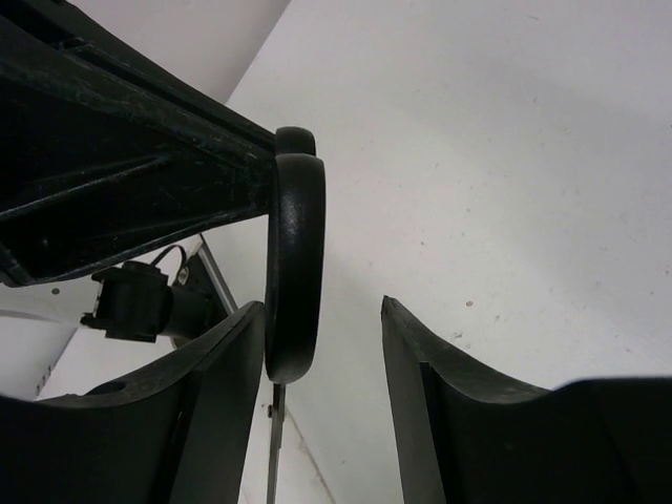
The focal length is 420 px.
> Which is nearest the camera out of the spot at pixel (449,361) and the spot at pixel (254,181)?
The spot at pixel (449,361)
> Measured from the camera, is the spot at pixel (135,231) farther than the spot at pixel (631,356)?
No
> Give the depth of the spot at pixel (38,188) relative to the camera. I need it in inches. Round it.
About 4 inches
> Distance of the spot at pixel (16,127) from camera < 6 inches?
Yes
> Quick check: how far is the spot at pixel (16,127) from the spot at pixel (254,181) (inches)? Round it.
About 2 inches
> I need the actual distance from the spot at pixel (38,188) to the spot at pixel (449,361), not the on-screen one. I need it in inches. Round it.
About 4 inches
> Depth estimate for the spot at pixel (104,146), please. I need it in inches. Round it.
About 4 inches
